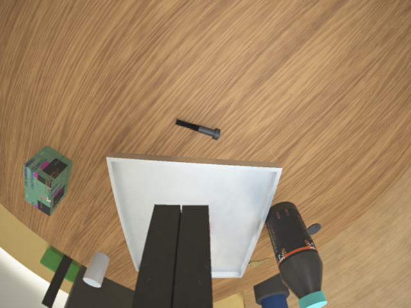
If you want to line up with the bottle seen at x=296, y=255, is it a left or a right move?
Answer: Easy: right.
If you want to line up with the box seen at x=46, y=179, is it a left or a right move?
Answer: Easy: left.
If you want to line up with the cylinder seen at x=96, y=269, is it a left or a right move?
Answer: Easy: left.
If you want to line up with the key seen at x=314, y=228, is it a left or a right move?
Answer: Easy: right.
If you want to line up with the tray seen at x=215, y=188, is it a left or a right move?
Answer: Easy: right.
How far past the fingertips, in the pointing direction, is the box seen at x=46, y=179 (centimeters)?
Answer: About 7.9 cm along the axis.
